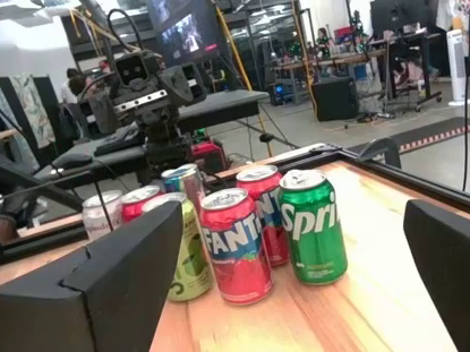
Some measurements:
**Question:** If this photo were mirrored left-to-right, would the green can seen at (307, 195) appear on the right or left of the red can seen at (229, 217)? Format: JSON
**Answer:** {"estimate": "left"}

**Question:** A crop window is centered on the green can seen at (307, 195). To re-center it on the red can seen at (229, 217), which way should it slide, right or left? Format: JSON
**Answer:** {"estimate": "left"}

